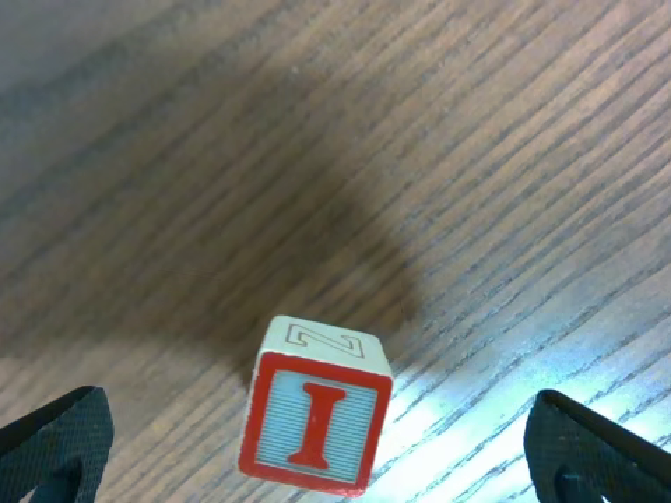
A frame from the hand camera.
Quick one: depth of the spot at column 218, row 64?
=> ~11.9 cm
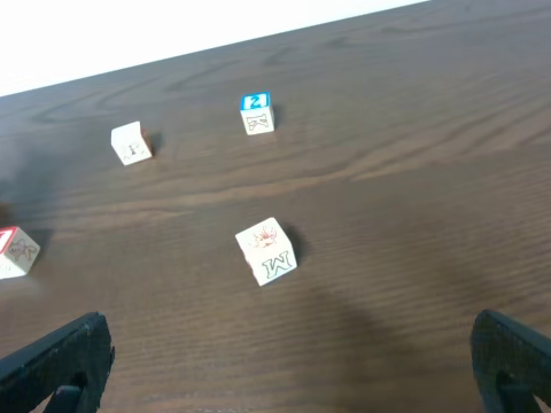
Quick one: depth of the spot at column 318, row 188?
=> ~31.9 cm
